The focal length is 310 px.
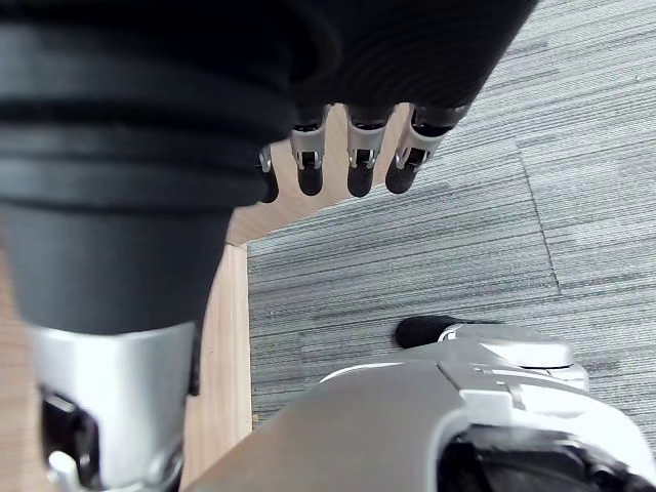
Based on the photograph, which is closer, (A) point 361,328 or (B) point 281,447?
(B) point 281,447

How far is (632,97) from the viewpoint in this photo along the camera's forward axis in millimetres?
577

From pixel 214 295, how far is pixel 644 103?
36.65 inches

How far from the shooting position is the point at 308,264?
2.220 ft

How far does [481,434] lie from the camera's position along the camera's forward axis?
0.099 metres

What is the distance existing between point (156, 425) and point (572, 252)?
67.6 cm

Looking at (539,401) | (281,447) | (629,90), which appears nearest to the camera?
(281,447)

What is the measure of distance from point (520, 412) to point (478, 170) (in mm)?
624

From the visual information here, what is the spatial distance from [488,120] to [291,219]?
0.466 meters

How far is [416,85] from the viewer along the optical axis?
0.077m

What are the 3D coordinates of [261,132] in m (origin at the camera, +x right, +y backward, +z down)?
(-0.011, -0.057, -0.023)

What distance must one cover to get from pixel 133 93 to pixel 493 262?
0.635 m

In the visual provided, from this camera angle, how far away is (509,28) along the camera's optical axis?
6.2 centimetres

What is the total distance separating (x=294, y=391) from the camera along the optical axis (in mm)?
613

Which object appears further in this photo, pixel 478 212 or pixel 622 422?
pixel 478 212

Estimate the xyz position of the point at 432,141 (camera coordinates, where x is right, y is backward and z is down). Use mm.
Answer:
(51, -138, -52)

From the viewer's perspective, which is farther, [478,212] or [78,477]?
[478,212]

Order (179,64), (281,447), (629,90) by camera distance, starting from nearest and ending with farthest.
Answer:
(179,64), (281,447), (629,90)

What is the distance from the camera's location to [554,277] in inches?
21.12

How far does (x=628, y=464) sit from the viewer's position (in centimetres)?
9.5

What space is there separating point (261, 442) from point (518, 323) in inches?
22.74

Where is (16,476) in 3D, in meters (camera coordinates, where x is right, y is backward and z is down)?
(-0.280, -0.273, 0.203)

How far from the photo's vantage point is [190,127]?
0.049 metres
